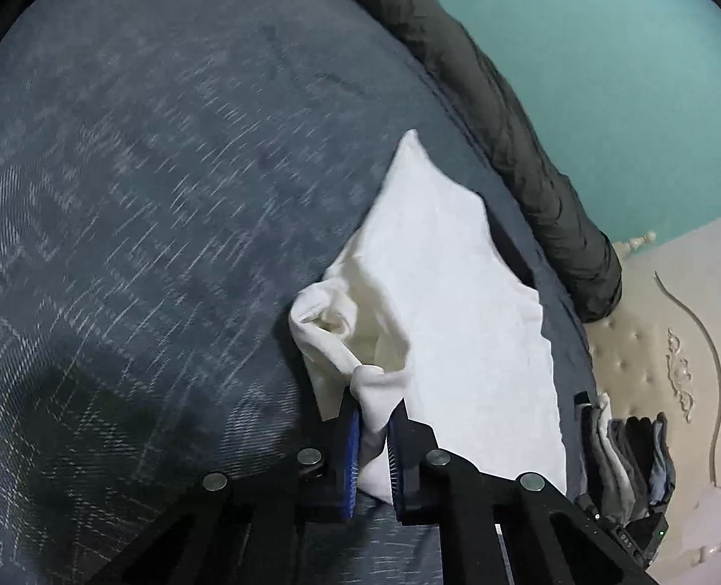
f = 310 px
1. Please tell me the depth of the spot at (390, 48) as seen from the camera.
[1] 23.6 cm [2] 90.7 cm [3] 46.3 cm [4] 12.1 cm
3
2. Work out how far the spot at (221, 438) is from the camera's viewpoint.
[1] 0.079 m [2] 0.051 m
1
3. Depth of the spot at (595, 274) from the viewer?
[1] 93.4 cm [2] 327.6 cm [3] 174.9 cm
1
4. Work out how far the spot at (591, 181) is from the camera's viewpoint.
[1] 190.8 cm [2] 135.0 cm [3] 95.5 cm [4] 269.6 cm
3
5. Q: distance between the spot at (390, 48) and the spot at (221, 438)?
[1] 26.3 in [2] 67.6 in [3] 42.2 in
1
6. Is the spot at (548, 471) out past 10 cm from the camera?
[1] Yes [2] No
1
